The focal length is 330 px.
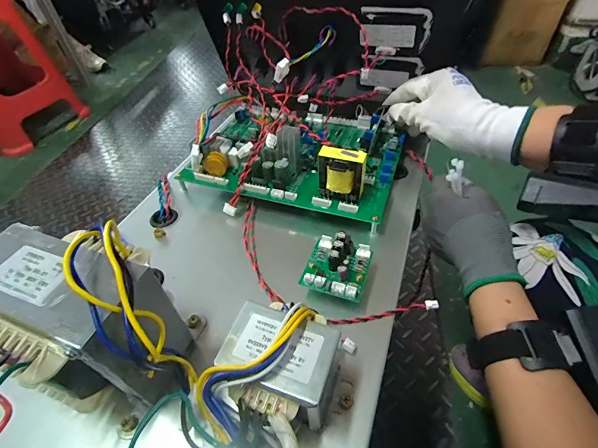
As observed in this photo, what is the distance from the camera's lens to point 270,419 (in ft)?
0.60

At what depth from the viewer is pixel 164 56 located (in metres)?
2.01

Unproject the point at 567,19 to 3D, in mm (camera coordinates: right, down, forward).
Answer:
(1175, -895, 1443)

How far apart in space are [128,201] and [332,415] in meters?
1.00

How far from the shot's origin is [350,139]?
0.44m

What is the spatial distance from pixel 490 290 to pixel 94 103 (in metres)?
1.80

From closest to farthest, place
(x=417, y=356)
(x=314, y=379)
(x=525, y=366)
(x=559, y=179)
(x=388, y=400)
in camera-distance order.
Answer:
(x=314, y=379), (x=525, y=366), (x=559, y=179), (x=388, y=400), (x=417, y=356)

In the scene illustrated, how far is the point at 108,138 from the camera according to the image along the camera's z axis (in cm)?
134.1

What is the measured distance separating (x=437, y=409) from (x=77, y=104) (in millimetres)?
1676

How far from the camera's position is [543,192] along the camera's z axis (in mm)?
289

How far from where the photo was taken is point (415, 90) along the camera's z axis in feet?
1.25

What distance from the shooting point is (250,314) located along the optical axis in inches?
8.66

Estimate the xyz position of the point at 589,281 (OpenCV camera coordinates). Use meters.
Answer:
(0.258, 0.051, 0.294)

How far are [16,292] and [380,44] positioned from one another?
1.318 ft

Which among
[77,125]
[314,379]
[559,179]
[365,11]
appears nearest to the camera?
[314,379]

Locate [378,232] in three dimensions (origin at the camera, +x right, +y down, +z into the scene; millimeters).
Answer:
(82, 8, 340)

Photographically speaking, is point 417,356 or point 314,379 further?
point 417,356

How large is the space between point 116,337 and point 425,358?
0.64m

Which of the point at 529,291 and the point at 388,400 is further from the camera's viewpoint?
the point at 388,400

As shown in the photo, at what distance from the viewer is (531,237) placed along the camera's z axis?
0.32 meters

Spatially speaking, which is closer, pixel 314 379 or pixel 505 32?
pixel 314 379

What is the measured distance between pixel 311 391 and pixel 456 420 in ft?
1.78

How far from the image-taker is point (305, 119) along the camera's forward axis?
46.4cm
